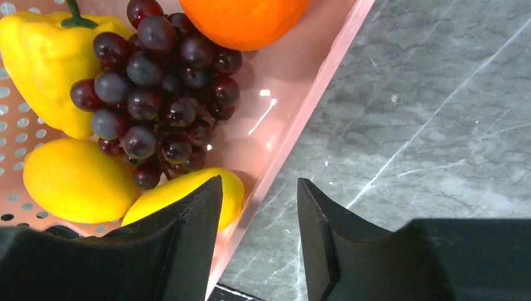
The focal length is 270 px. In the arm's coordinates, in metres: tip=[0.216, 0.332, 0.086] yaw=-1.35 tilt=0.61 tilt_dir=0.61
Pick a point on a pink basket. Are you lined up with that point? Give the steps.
Pink basket: pixel (282, 78)
Going straight down, the gripper lands at: (259, 183)
Error right in the image: about -0.005 m, ignoring height (the point only appears right of the landing spot because of the viewpoint)
Error up in the image: about 0.052 m
Image right, in the arm's axes = (cos(yaw), sin(yaw)) = (cos(-1.35), sin(-1.35)) = (0.219, -0.976)
Image up, in the arm's axes = (-sin(yaw), cos(yaw)) = (0.976, 0.219)
Move = error right * image right + error up * image up = -0.005 * (0.219, -0.976) + 0.052 * (0.976, 0.219) = (0.050, 0.016) m
Target = tip + move = (0.216, 0.332) + (0.050, 0.016) = (0.266, 0.348) m
Distance to move = sqrt(0.050^2 + 0.016^2) = 0.052 m
Lined up (within 0.02 m)? 0.052 >= 0.02, so no
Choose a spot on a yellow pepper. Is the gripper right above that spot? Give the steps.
Yellow pepper: pixel (50, 59)
Going straight down, the gripper lands at: (259, 183)
Error right in the image: about -0.129 m
Error up in the image: about 0.065 m
Image right, in the arm's axes = (cos(yaw), sin(yaw)) = (cos(-1.35), sin(-1.35)) = (0.219, -0.976)
Image up, in the arm's axes = (-sin(yaw), cos(yaw)) = (0.976, 0.219)
Move = error right * image right + error up * image up = -0.129 * (0.219, -0.976) + 0.065 * (0.976, 0.219) = (0.035, 0.140) m
Target = tip + move = (0.216, 0.332) + (0.035, 0.140) = (0.251, 0.472) m
Distance to move = sqrt(0.035^2 + 0.140^2) = 0.144 m
Lined up (within 0.02 m)? 0.144 >= 0.02, so no
